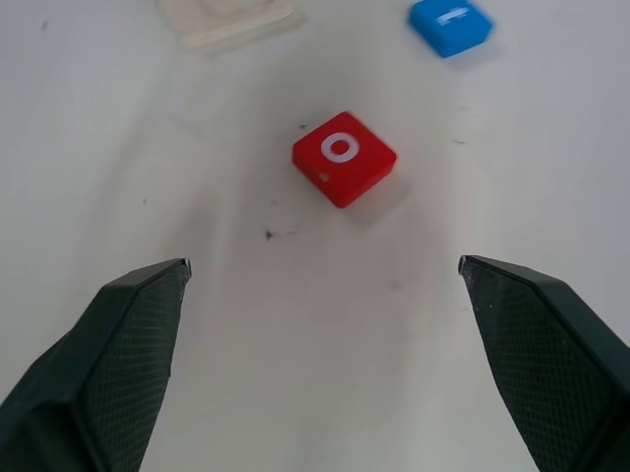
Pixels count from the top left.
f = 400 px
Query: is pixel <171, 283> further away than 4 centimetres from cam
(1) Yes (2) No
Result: 1
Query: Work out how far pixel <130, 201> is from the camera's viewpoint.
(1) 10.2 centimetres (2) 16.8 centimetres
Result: 2
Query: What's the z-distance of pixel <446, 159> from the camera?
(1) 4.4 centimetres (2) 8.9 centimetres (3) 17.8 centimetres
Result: 3
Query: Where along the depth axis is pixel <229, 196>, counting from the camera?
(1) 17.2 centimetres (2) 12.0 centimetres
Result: 1
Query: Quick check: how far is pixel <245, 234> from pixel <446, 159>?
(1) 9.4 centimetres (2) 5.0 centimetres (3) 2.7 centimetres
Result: 1
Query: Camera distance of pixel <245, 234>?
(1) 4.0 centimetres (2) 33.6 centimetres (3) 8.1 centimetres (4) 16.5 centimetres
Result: 4
